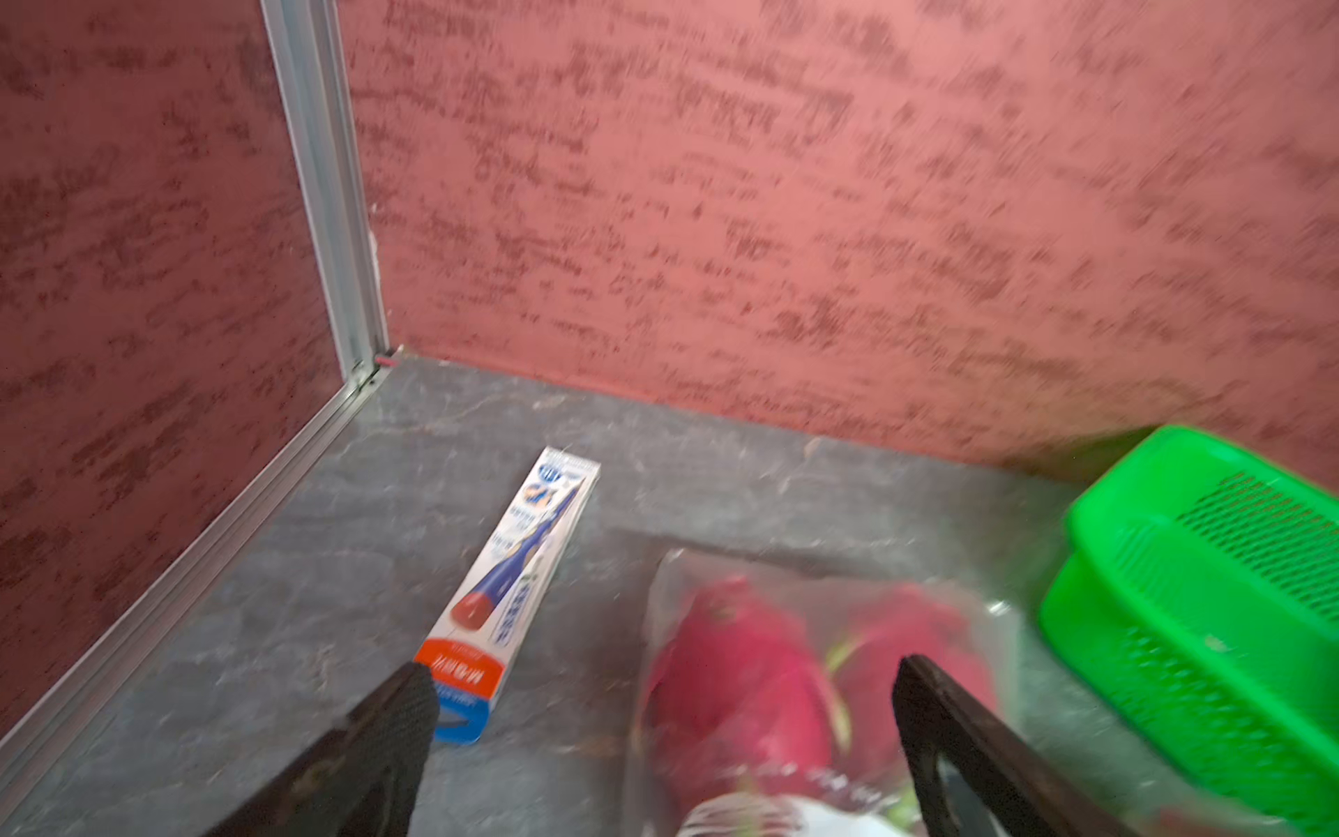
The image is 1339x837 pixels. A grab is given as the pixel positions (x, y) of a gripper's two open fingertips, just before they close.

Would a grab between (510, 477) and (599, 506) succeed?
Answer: No

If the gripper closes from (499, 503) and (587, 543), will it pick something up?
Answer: Yes

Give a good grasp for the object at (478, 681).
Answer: [[472, 550], [566, 582]]

